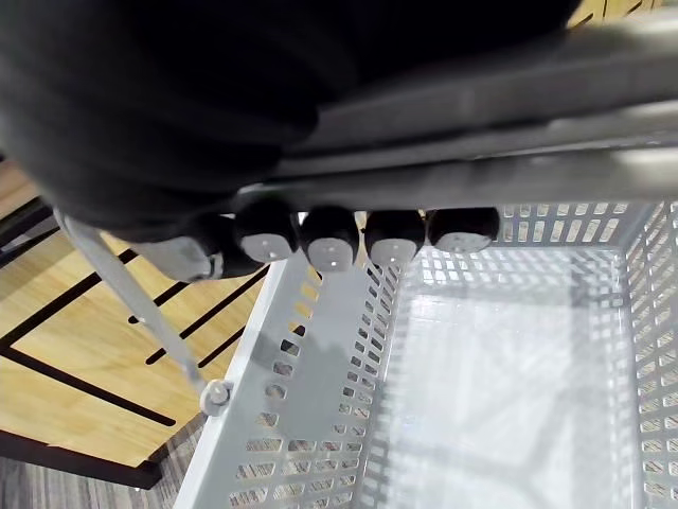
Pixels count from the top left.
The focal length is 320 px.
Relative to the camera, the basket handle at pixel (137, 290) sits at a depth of 10.8 centimeters.
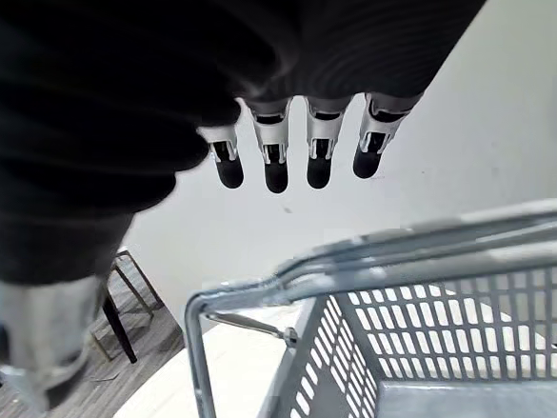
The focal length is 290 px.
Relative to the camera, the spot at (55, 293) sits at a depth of 6.6 centimeters.
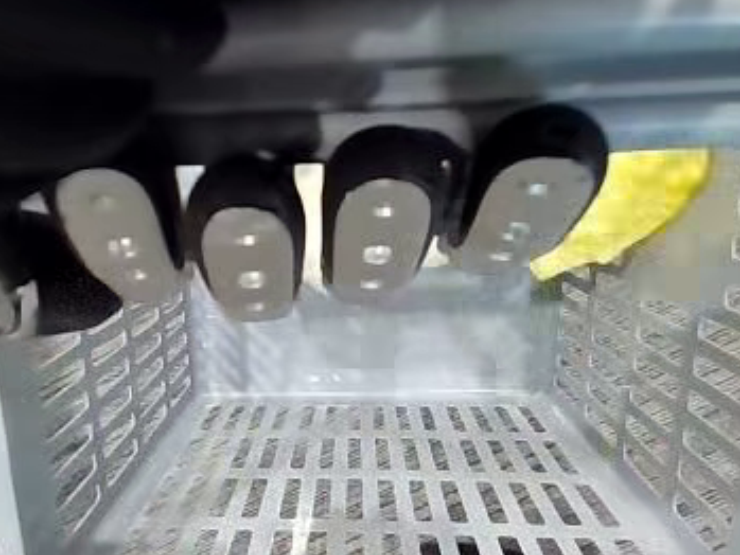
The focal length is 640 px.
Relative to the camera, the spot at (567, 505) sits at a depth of 30.0 centimeters.
